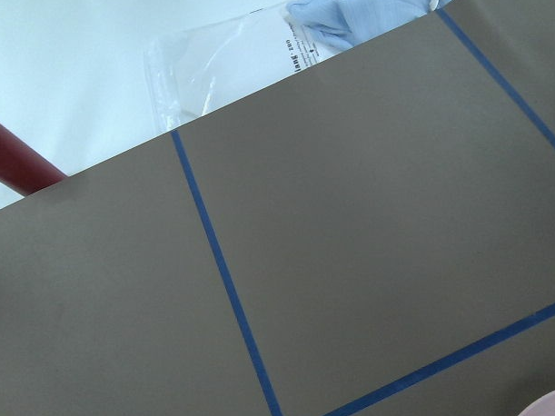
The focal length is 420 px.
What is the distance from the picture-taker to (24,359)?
47.9 cm

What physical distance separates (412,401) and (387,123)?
314 mm

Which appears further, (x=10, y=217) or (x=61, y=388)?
(x=10, y=217)

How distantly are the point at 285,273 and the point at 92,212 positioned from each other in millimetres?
266

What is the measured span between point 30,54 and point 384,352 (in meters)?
0.852

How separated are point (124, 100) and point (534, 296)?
2.236ft

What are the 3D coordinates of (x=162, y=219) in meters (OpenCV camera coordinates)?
(-0.142, 0.014, 0.522)

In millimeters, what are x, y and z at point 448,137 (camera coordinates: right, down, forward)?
(203, -84, 501)

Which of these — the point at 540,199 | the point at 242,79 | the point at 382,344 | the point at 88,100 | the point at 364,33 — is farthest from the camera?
the point at 88,100

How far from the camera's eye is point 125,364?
458mm

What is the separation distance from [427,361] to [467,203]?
0.177m

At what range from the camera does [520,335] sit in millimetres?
404

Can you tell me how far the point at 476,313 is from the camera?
0.418 meters

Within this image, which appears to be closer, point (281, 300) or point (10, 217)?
point (281, 300)

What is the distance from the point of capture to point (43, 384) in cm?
46.4

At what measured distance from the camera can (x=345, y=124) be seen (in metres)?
0.532

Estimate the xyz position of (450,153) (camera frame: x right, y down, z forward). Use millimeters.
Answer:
(202, -64, 492)

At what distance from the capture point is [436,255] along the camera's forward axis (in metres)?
0.448

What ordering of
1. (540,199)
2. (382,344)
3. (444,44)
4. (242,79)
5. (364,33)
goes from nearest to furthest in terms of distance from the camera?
(382,344) < (540,199) < (444,44) < (364,33) < (242,79)

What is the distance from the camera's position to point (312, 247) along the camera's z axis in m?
0.475

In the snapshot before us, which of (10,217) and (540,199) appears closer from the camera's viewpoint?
(540,199)

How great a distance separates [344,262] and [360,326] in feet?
0.226

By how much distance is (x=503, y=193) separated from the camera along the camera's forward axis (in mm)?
462
